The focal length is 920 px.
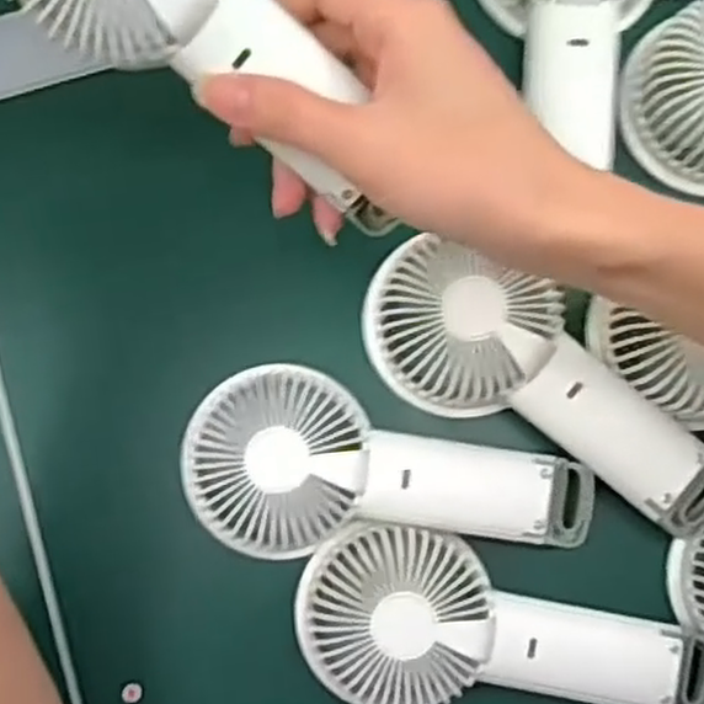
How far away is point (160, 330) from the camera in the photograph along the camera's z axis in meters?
0.476

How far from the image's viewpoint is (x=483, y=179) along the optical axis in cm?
31.1

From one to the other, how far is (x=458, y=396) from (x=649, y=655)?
0.139 meters

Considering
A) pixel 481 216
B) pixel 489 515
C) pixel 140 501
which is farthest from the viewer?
pixel 140 501

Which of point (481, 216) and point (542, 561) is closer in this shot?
point (481, 216)

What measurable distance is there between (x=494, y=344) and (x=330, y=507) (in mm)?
102

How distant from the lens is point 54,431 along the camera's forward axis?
44.9 centimetres

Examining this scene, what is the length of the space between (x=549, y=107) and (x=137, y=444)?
257 millimetres

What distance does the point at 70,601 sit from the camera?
43.2 cm

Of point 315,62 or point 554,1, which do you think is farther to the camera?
point 554,1

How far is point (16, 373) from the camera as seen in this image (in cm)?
44.7

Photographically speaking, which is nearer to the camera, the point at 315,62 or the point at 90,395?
the point at 315,62

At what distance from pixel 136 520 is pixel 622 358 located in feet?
0.808

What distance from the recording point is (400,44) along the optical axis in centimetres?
31.4

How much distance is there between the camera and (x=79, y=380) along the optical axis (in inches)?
18.06

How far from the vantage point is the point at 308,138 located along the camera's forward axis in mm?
316

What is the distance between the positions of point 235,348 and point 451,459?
138mm

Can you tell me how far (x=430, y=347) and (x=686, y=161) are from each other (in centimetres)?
14.9

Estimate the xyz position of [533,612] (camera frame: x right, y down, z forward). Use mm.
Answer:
(80, 114, 405)

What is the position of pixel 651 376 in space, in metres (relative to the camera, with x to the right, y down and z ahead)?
(0.135, 0.011, 0.428)

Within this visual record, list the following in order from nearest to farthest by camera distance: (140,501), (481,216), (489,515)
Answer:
1. (481,216)
2. (489,515)
3. (140,501)

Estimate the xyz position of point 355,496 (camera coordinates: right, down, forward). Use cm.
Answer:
(0.1, 6.4, 40.8)

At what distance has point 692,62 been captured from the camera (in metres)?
0.433
